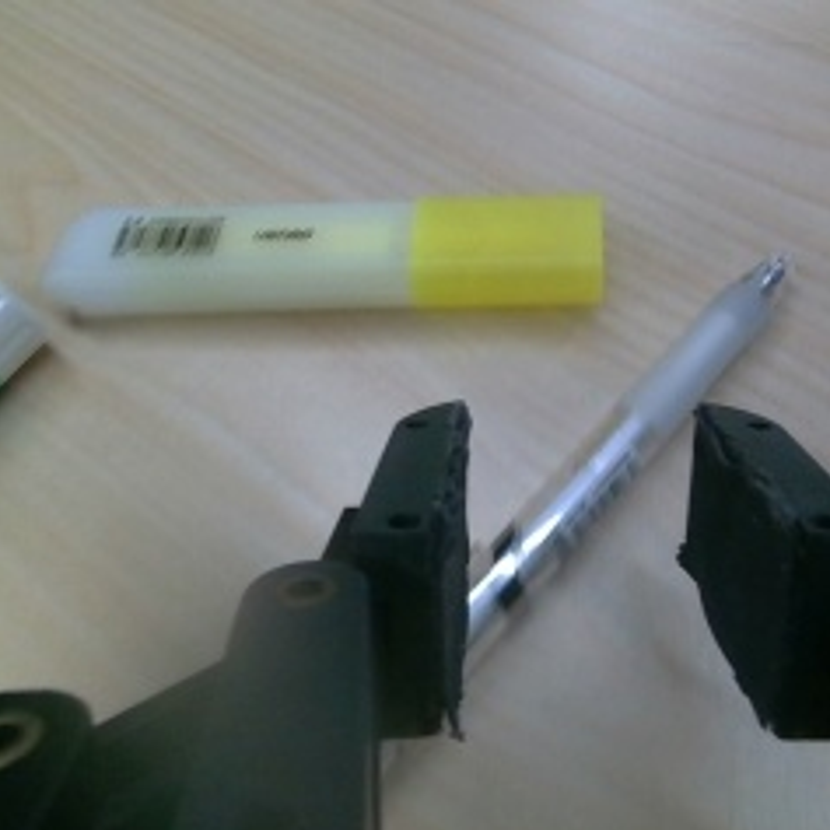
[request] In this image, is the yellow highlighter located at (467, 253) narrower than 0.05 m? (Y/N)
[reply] Y
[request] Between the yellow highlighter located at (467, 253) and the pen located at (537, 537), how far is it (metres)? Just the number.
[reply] 0.061
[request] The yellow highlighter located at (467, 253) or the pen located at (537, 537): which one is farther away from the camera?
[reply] yellow highlighter
